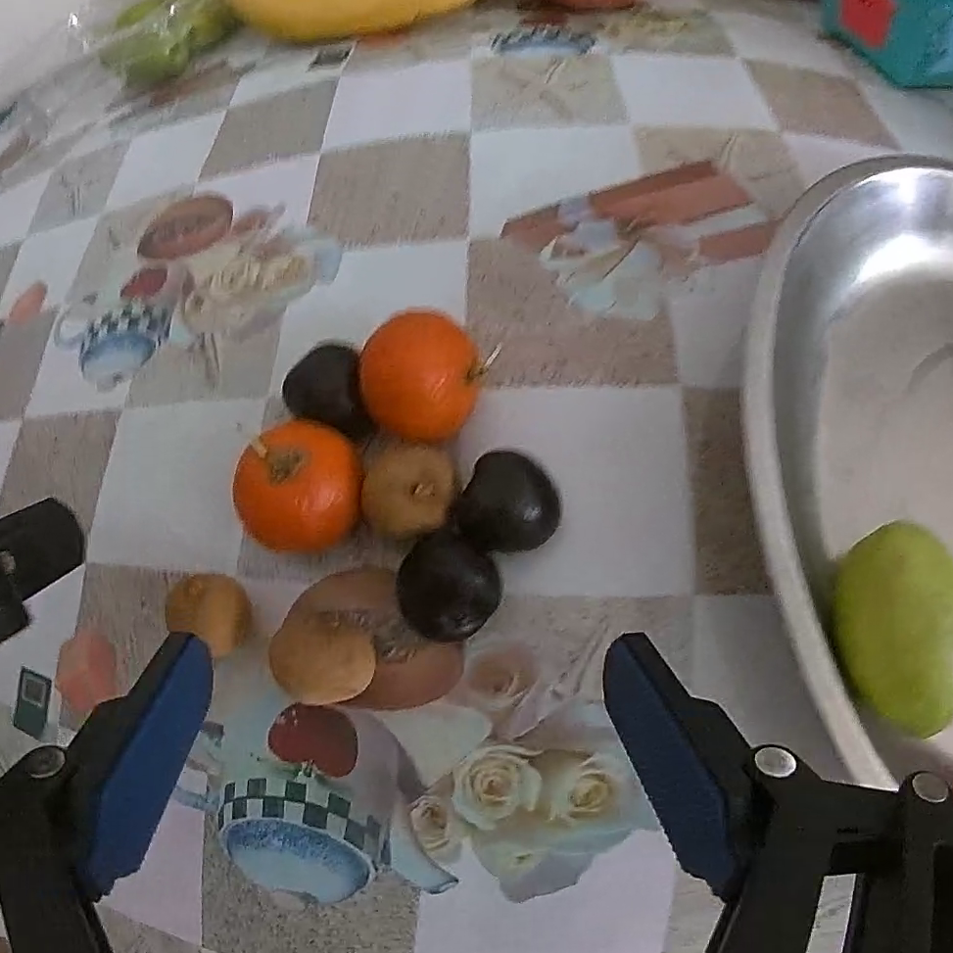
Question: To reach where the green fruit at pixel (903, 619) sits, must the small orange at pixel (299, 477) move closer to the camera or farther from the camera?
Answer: closer

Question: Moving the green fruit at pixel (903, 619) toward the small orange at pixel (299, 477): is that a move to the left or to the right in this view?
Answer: left

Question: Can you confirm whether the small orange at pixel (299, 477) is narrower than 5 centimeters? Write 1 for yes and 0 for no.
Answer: 1

